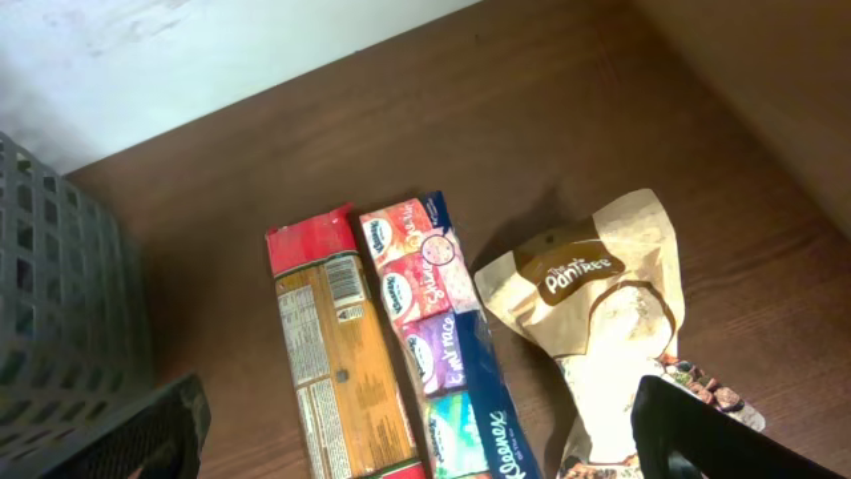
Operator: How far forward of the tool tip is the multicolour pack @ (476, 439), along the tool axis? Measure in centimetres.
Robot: 12.9 cm
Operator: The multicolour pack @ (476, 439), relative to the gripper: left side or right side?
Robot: right
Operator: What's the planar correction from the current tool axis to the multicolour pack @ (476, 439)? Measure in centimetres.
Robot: right: 3.5 cm, down: 16.5 cm
